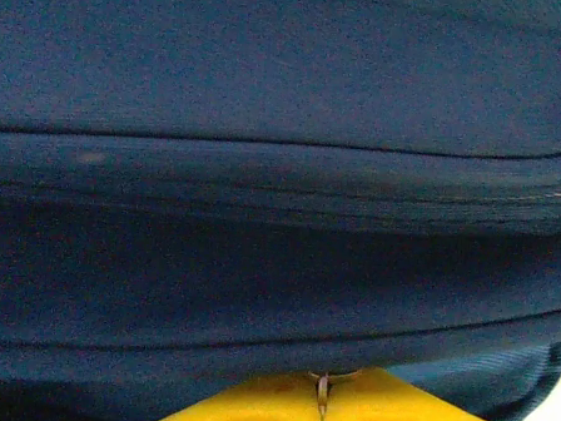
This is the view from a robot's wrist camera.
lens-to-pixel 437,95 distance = 0.077 meters
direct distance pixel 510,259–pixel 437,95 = 0.031 meters
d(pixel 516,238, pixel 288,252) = 0.040 meters
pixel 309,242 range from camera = 0.082 meters
